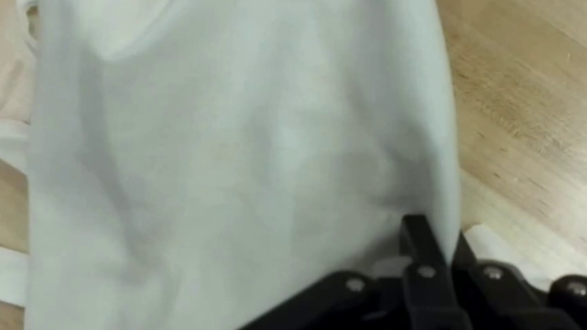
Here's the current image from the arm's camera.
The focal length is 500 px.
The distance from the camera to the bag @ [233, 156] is 0.202 m.
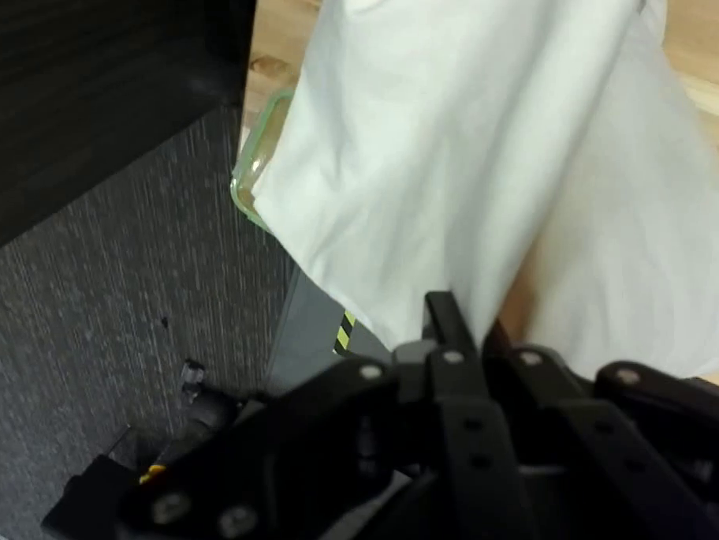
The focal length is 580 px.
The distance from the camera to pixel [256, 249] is 2.272 m.
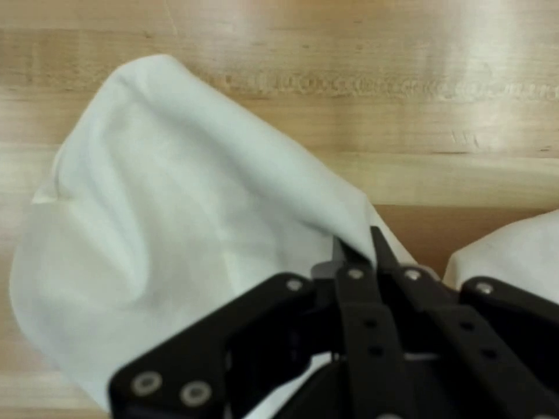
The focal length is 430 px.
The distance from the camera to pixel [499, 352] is 0.087 m.
